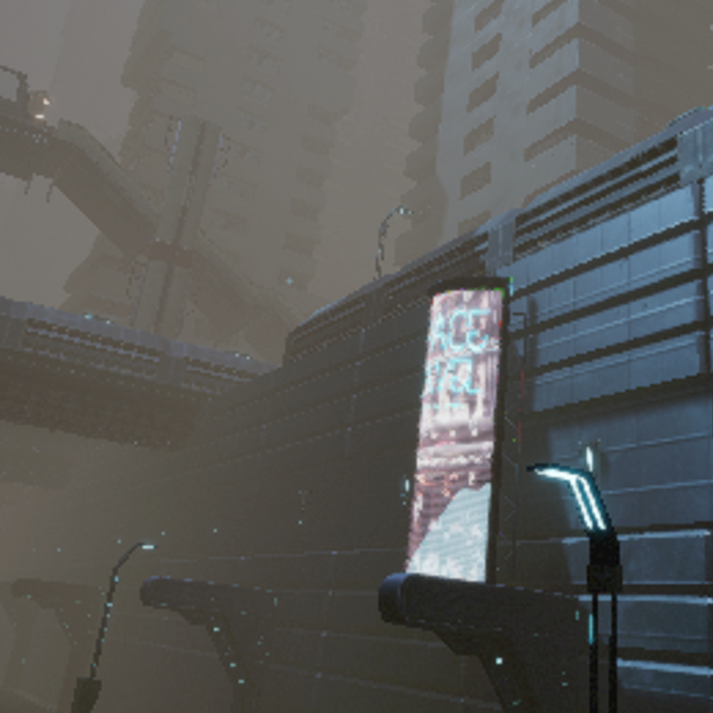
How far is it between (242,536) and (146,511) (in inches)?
438

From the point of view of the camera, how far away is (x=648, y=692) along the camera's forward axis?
13.6 m

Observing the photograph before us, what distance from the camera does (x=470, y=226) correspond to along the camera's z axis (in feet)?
163

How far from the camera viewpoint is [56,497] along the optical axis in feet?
182

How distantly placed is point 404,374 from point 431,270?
2914 mm

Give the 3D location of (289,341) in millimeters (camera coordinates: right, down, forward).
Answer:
(-2177, -667, 30529)

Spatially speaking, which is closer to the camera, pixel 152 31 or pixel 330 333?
pixel 330 333

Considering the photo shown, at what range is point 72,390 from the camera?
1339 inches

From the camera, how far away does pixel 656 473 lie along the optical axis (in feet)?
47.9

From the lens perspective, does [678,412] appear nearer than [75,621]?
Yes

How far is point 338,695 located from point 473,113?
38113mm

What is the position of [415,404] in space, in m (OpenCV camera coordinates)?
(1.51, 1.07, 21.63)

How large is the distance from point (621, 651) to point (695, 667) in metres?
1.49

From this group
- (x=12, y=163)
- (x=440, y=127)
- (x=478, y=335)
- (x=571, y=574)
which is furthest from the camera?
(x=440, y=127)

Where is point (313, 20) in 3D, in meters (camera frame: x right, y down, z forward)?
(-3.59, -29.42, 73.97)

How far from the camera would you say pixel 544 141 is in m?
44.7

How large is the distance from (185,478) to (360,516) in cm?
1396

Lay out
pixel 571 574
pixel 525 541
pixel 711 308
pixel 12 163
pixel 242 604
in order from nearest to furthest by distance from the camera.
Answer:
pixel 711 308, pixel 571 574, pixel 525 541, pixel 242 604, pixel 12 163

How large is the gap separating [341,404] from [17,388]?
14.0 metres

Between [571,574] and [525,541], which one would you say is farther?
[525,541]

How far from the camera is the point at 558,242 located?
61.3ft

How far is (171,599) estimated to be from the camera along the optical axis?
24154mm

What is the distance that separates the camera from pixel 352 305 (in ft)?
88.5
